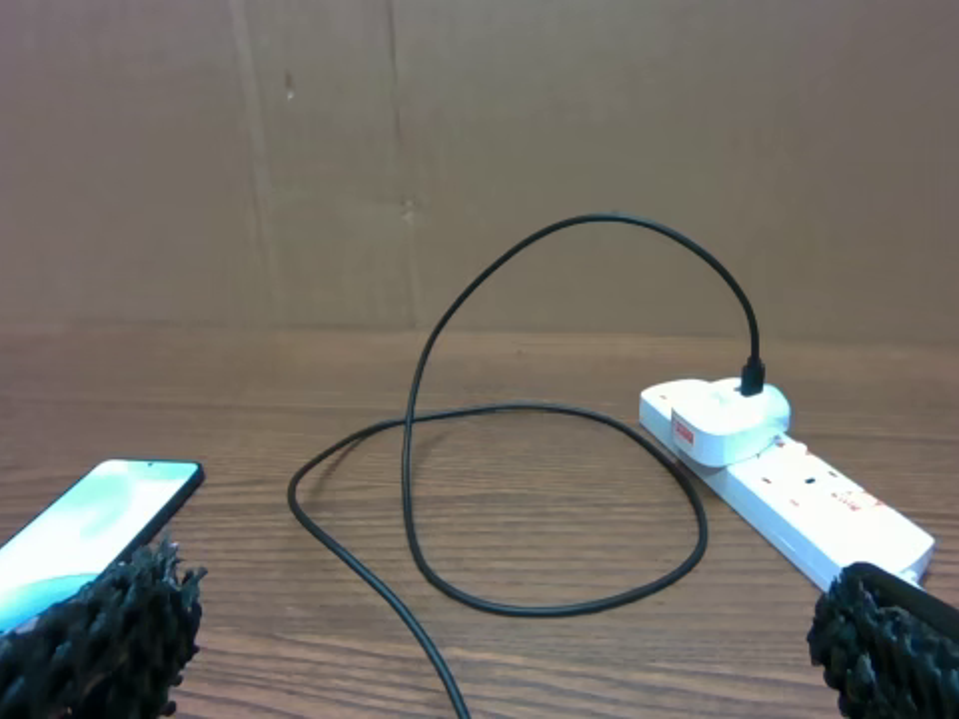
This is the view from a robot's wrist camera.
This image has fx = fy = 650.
[request] Still short of the phone after the jaws advance 10 cm straight ahead? (Y/N)
[reply] Y
[request] Figure out whether the phone lies left or right of the hand.
[reply] left
